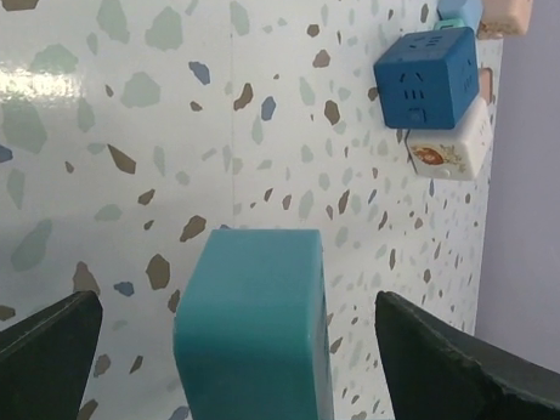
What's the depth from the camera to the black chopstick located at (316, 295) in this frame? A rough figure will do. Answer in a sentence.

The camera can't see the black chopstick from here.

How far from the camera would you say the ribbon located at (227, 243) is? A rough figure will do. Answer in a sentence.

This photo doesn't show any ribbon.

